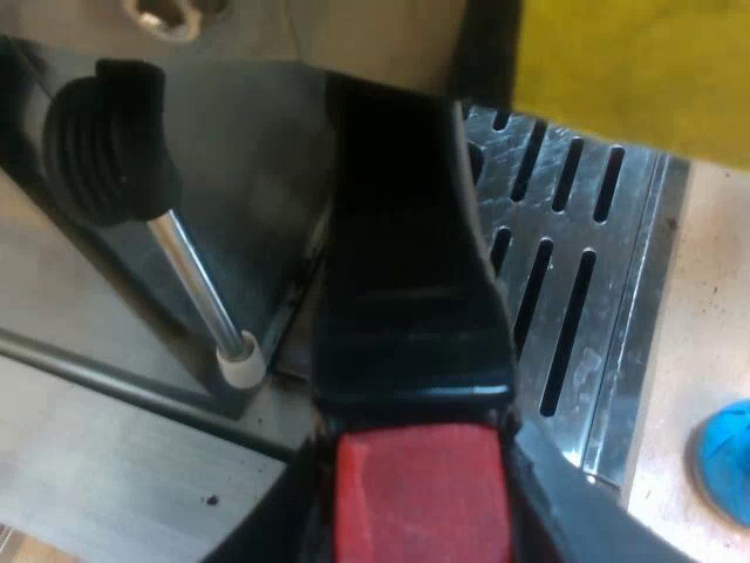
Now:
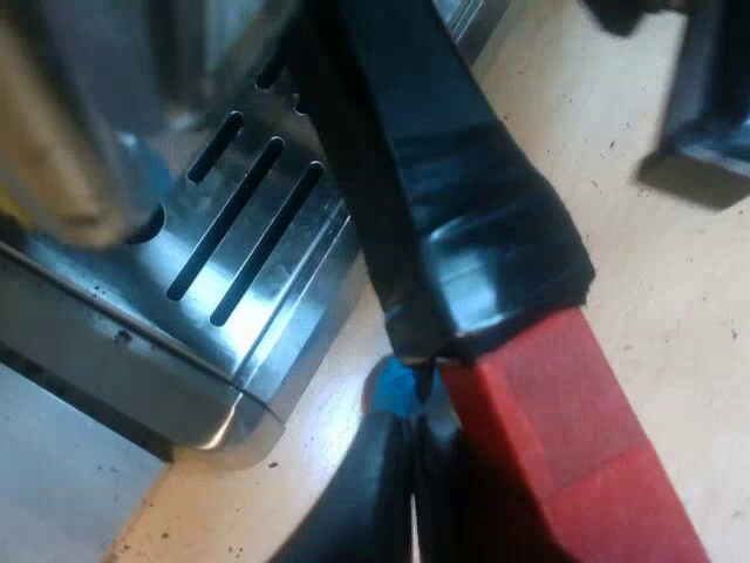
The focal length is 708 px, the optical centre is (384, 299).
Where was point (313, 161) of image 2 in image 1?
[584, 249]
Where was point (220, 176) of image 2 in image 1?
[507, 286]
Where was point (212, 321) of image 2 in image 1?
[543, 414]
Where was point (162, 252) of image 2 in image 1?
hidden
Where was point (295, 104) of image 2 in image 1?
[551, 206]
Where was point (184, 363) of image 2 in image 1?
hidden
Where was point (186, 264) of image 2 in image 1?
hidden
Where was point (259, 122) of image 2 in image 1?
[524, 232]
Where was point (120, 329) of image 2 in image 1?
hidden
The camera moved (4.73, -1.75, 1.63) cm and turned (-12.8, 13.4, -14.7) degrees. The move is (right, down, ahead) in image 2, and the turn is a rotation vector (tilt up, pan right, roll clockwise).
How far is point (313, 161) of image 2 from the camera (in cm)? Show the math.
Match in image 1: (584, 249)
Lens distortion: small
Without the rotation = (584, 249) rotated by (12.8, -13.4, 14.7) degrees = (445, 123)
Disparity in x = 445 - 313 = 132 px
Pixels from centre = 445 - 384 = 61 px
Depth = (focal length · move right - pixels from centre · move ahead) / disparity = (708 · 4.73 - 61 · 1.63) / 132 = (3348.84 - 99.43) / 132 = 3249.41 / 132 = 24.6 cm
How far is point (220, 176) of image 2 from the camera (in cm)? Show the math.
Match in image 1: (507, 286)
Lens distortion: small
Without the rotation = (507, 286) rotated by (12.8, -13.4, 14.7) degrees = (362, 138)
Disparity in x = 362 - 220 = 142 px
Pixels from centre = 362 - 384 = -22 px
Depth = (focal length · move right - pixels from centre · move ahead) / disparity = (708 · 4.73 - (-22) · 1.63) / 142 = (3348.84 - (-35.86)) / 142 = 3384.7 / 142 = 23.8 cm
